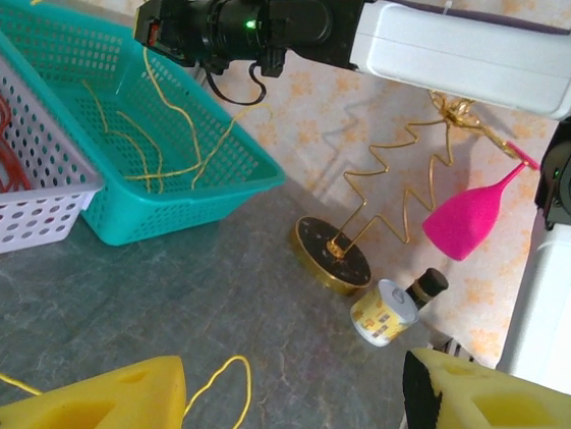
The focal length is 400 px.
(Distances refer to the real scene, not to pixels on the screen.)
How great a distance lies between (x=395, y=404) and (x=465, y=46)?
1.355ft

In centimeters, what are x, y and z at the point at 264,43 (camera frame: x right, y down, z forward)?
(-2.0, -15.7, 37.0)

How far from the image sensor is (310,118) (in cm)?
77.8

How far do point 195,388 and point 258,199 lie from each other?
368 millimetres

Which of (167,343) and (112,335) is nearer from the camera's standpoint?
(112,335)

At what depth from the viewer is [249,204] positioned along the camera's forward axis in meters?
0.648

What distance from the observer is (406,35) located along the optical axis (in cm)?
31.9

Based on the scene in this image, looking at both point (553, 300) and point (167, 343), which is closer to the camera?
point (553, 300)

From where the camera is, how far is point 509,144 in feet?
1.586

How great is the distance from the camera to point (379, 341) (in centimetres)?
55.9

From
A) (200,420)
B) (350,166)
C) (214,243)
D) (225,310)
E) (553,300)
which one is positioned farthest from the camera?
(350,166)

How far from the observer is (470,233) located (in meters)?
0.559

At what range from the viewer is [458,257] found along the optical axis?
1.886 feet

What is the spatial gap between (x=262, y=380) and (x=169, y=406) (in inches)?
13.78

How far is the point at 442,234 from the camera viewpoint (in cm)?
57.5

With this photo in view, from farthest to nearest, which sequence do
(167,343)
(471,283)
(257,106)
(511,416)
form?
(257,106), (471,283), (167,343), (511,416)

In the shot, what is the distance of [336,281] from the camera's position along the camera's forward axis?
1.957 ft

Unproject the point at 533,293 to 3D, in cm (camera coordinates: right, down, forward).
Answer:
(20.4, 6.5, 32.1)

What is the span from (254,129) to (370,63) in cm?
53.0

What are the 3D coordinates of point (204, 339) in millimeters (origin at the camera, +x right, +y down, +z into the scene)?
(-82, 126, 401)

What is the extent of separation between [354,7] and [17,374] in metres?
0.378

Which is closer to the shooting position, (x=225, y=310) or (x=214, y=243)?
(x=225, y=310)

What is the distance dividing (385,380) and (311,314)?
12.8cm
